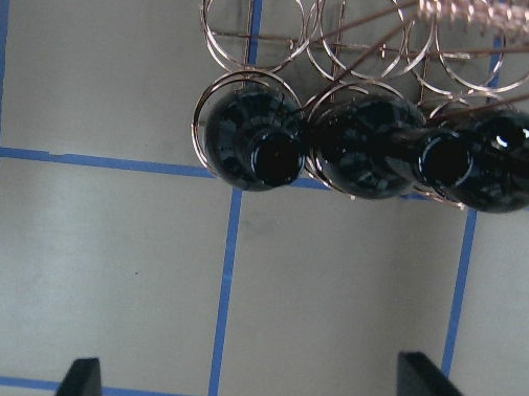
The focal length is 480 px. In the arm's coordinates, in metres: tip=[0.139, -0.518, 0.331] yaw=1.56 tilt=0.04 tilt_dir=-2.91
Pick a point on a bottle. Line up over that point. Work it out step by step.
Bottle: at (255, 144)
Going straight down, the gripper lands at: (226, 227)
Error right in the image ≈ 0.010 m
Error up in the image ≈ 0.075 m
Image right, in the arm's axes = (cos(yaw), sin(yaw)) = (cos(1.56), sin(1.56)) = (0.011, 1.000)
Image up, in the arm's axes = (-sin(yaw), cos(yaw)) = (-1.000, 0.011)
Move = error right × image right + error up × image up = 0.010 × (0.011, 1.000) + 0.075 × (-1.000, 0.011) = (-0.075, 0.011) m
Target = tip + move = (0.139, -0.518) + (-0.075, 0.011) = (0.064, -0.507) m
Distance to move = √((-0.075)² + 0.011²) = 0.076 m
Lined up already (within 0.02 m)? 0.076 ≥ 0.02, so no
